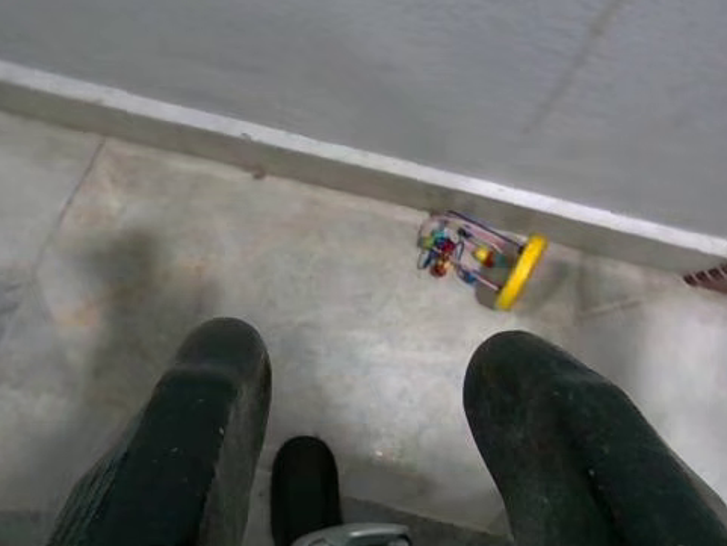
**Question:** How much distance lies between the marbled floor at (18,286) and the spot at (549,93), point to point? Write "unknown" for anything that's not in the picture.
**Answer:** 55.8 cm

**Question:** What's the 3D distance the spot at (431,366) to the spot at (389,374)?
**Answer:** 4.8 cm

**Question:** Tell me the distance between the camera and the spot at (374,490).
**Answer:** 64.7 cm

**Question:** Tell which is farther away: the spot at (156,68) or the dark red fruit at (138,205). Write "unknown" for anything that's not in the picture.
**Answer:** unknown

